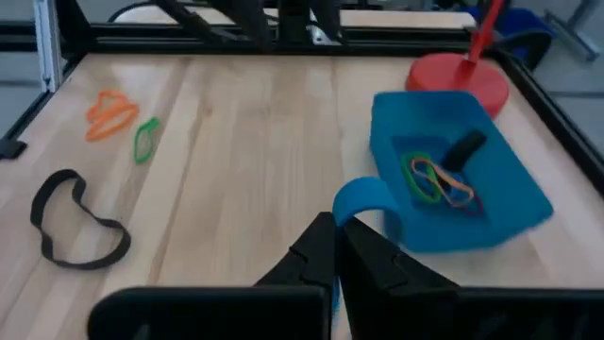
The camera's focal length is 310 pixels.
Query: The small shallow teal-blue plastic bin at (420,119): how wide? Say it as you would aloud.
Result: One hundred ninety millimetres.
